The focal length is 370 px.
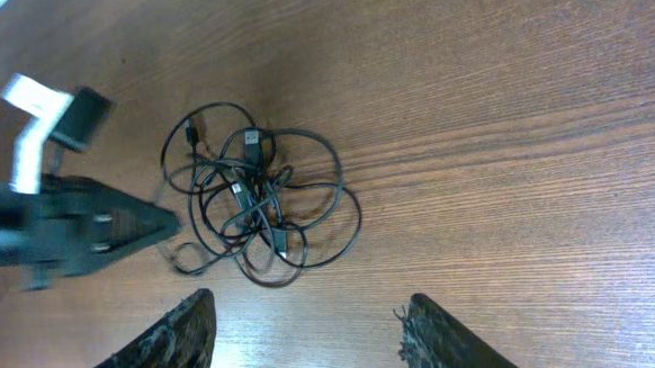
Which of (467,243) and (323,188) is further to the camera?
(323,188)

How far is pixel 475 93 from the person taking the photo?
269mm

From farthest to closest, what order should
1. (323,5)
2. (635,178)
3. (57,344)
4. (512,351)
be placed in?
1. (57,344)
2. (323,5)
3. (512,351)
4. (635,178)

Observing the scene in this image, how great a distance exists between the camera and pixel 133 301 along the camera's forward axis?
0.468 meters

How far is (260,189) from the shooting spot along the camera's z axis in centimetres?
34.9

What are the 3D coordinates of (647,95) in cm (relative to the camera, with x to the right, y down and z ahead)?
(19.5, -5.4, 22.7)

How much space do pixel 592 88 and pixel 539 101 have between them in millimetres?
30

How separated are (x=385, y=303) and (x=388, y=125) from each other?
0.149 m

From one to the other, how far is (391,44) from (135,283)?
419mm

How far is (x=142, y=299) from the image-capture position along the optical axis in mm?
459

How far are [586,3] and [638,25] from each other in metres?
0.032

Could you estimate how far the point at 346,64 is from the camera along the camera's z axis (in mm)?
314

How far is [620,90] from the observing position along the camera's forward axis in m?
0.232

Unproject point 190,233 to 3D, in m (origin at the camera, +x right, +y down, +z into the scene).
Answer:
(-0.156, 0.056, 0.412)

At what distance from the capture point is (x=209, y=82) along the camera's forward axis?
0.386 metres

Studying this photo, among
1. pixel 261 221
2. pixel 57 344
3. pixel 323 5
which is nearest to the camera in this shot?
pixel 323 5

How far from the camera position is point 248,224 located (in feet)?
1.198

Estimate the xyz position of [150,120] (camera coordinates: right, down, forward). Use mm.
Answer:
(-216, -77, 433)

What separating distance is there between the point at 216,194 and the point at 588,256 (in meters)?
0.327

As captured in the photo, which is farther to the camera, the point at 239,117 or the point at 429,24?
the point at 239,117

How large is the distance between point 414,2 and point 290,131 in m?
0.150

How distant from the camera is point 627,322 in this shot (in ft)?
0.784
